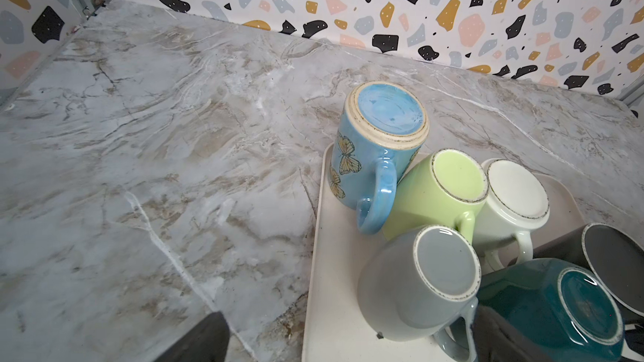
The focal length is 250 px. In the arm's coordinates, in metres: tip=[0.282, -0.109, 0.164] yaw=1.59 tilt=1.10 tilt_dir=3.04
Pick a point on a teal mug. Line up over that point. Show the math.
Teal mug: pixel (547, 295)
Going straight down, the gripper lands at: (312, 349)
Offset right in the picture ≈ 0.148 m
Offset up in the picture ≈ 0.025 m
Picture right, in the arm's axes = (cos(yaw), sin(yaw)) = (cos(1.59), sin(1.59)) = (-0.019, 1.000)
Picture up, in the arm's axes = (-sin(yaw), cos(yaw)) = (-1.000, -0.019)
Move = offset right × picture right + offset up × picture up = 0.148 × (-0.019, 1.000) + 0.025 × (-1.000, -0.019) = (-0.028, 0.148) m
Goal = tip + move = (0.282, -0.109) + (-0.028, 0.148) = (0.254, 0.039) m
Length of the move = √((-0.028)² + 0.148²) = 0.151 m
Lined up to begin with (within 0.02 m)? 0.151 ≥ 0.02, so no
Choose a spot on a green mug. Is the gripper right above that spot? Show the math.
Green mug: pixel (443, 190)
Going straight down, the gripper lands at: (312, 349)
Offset right in the picture ≈ 0.090 m
Offset up in the picture ≈ 0.099 m
Picture right, in the arm's axes = (cos(yaw), sin(yaw)) = (cos(1.59), sin(1.59)) = (-0.019, 1.000)
Picture up, in the arm's axes = (-sin(yaw), cos(yaw)) = (-1.000, -0.019)
Move = offset right × picture right + offset up × picture up = 0.090 × (-0.019, 1.000) + 0.099 × (-1.000, -0.019) = (-0.101, 0.088) m
Goal = tip + move = (0.282, -0.109) + (-0.101, 0.088) = (0.181, -0.021) m
Length of the move = √((-0.101)² + 0.088²) = 0.134 m
Lined up (within 0.02 m)? 0.134 ≥ 0.02, so no
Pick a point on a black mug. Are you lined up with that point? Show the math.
Black mug: pixel (596, 245)
Going straight down, the gripper lands at: (312, 349)
Offset right in the picture ≈ 0.234 m
Offset up in the picture ≈ 0.070 m
Picture right, in the arm's axes = (cos(yaw), sin(yaw)) = (cos(1.59), sin(1.59)) = (-0.019, 1.000)
Picture up, in the arm's axes = (-sin(yaw), cos(yaw)) = (-1.000, -0.019)
Move = offset right × picture right + offset up × picture up = 0.234 × (-0.019, 1.000) + 0.070 × (-1.000, -0.019) = (-0.074, 0.233) m
Goal = tip + move = (0.282, -0.109) + (-0.074, 0.233) = (0.208, 0.124) m
Length of the move = √((-0.074)² + 0.233²) = 0.244 m
Lined up (within 0.02 m)? 0.244 ≥ 0.02, so no
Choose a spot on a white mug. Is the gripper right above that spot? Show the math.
White mug: pixel (515, 210)
Going straight down, the gripper lands at: (312, 349)
Offset right in the picture ≈ 0.181 m
Offset up in the picture ≈ 0.105 m
Picture right, in the arm's axes = (cos(yaw), sin(yaw)) = (cos(1.59), sin(1.59)) = (-0.019, 1.000)
Picture up, in the arm's axes = (-sin(yaw), cos(yaw)) = (-1.000, -0.019)
Move = offset right × picture right + offset up × picture up = 0.181 × (-0.019, 1.000) + 0.105 × (-1.000, -0.019) = (-0.108, 0.179) m
Goal = tip + move = (0.282, -0.109) + (-0.108, 0.179) = (0.174, 0.070) m
Length of the move = √((-0.108)² + 0.179²) = 0.209 m
Lined up (within 0.02 m)? 0.209 ≥ 0.02, so no
